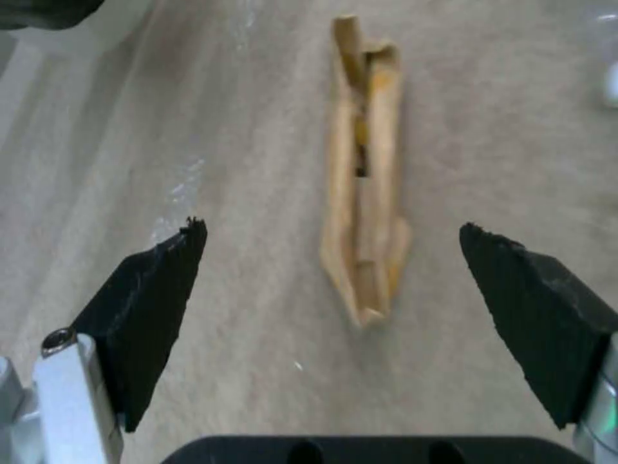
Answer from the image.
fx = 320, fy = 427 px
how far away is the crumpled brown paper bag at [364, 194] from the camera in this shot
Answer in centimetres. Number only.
25
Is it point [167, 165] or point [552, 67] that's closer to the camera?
point [552, 67]
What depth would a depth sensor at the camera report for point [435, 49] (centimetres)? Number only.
29
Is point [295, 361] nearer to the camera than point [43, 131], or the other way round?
point [295, 361]
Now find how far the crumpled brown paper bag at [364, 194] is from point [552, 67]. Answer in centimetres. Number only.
17
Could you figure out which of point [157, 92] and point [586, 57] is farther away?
point [157, 92]
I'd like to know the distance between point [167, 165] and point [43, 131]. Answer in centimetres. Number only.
25
